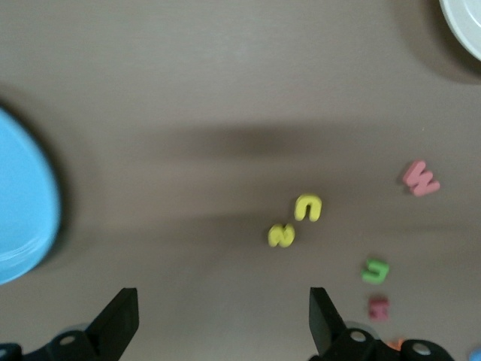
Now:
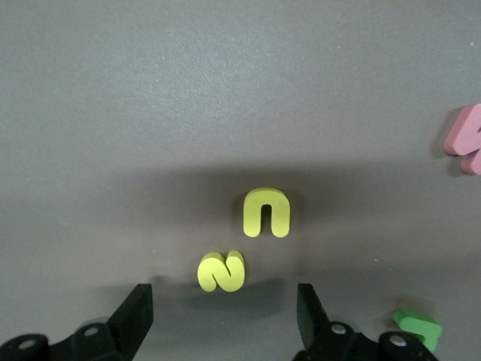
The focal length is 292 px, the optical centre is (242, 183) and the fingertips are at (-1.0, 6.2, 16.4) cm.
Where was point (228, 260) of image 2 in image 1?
[285, 231]
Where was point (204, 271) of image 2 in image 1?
[272, 236]
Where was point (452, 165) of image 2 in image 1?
[405, 189]
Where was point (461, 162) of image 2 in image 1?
[410, 189]
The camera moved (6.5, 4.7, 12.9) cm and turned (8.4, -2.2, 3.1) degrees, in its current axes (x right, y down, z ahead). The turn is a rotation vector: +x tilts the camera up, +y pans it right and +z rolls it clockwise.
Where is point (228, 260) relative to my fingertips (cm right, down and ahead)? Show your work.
Same point in image 1: (285, 231)
Lens distortion: small
Corrected for the turn = (285, 231) rotated by (-8.4, 2.2, -3.1) degrees = (302, 274)
Disparity in x = 302 − 228 = 74 px
Pixels from centre = 302 − 242 = 60 px
Depth = (focal length × move right − pixels from centre × move ahead) ÷ disparity = (292 × 6.5 − 60 × 12.9) ÷ 74 = (1898 − 774) ÷ 74 = 1124 ÷ 74 = 15.2 cm
Right of the camera = (x − centre x) × depth ÷ focal length = (228 − 242) × 15.2 ÷ 292 = -0.7 cm
Down from the camera = (y − centre y) × depth ÷ focal length = (260 − 183) × 15.2 ÷ 292 = 4.0 cm
From the fingertips = (right, down, depth) − fingertips = (-0.7, 4.0, 15.2) − (-1.0, 6.2, 16.4) = (0.3, -2.2, -1.2) cm
Would closing now pinch that exact spot? no
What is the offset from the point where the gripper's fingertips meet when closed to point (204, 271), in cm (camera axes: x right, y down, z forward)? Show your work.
Same point in image 1: (272, 236)
Lens distortion: small
Corrected for the turn = (272, 236) rotated by (-8.4, 2.2, -3.1) degrees = (289, 280)
Disparity in x = 289 − 204 = 85 px
Pixels from centre = 289 − 242 = 47 px
Depth = (focal length × move right − pixels from centre × move ahead) ÷ disparity = (292 × 6.5 − 47 × 12.9) ÷ 85 = (1898 − 606.3) ÷ 85 = 1291.7 ÷ 85 = 15.2 cm
Right of the camera = (x − centre x) × depth ÷ focal length = (204 − 242) × 15.2 ÷ 292 = -2.0 cm
Down from the camera = (y − centre y) × depth ÷ focal length = (271 − 183) × 15.2 ÷ 292 = 4.6 cm
From the fingertips = (right, down, depth) − fingertips = (-2.0, 4.6, 15.2) − (-1.0, 6.2, 16.4) = (-1.0, -1.6, -1.2) cm
Would closing now pinch that exact spot? maybe
